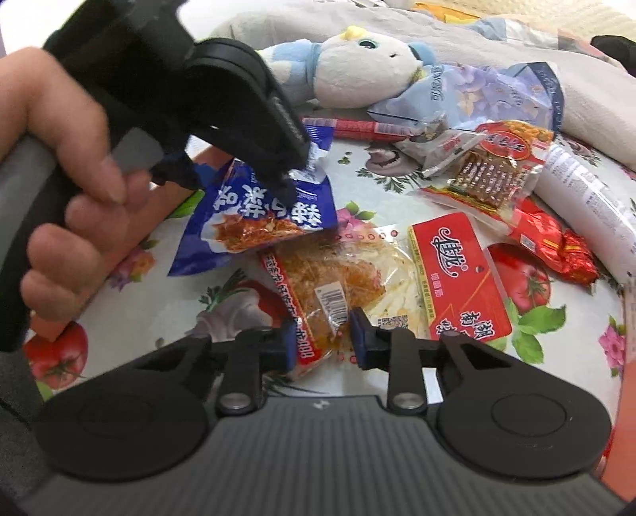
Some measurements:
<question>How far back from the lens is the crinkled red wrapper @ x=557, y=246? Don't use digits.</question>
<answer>eight inches</answer>
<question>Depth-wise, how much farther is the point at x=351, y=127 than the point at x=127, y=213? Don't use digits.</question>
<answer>eight inches</answer>
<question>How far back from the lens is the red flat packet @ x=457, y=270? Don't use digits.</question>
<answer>seven inches</answer>
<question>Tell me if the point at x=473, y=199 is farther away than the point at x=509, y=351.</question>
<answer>yes</answer>
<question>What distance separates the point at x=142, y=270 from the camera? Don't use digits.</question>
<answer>eight inches</answer>
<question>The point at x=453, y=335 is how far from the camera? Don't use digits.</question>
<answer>three inches</answer>
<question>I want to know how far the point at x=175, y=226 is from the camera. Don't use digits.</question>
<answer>nine inches</answer>
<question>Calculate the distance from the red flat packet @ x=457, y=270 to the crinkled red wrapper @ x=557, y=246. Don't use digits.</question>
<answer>five inches</answer>
